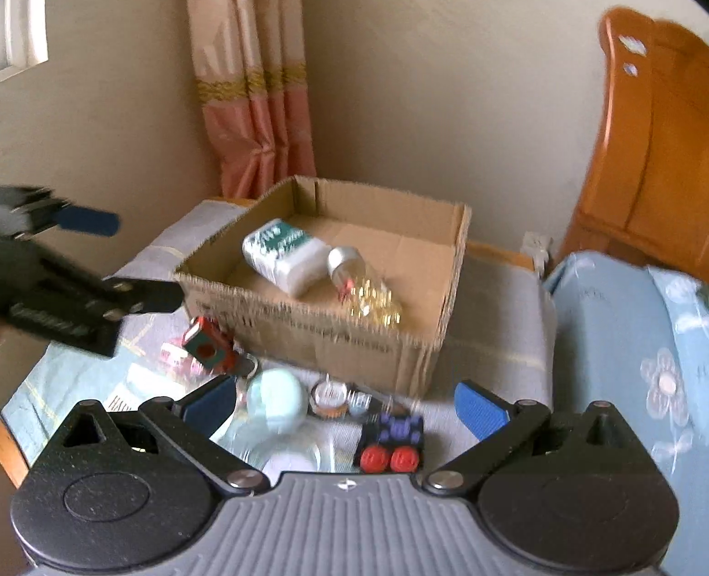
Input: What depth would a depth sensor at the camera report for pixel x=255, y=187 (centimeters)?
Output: 75.3 cm
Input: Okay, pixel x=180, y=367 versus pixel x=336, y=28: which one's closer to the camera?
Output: pixel x=180, y=367
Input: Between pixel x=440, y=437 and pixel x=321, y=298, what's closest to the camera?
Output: pixel x=440, y=437
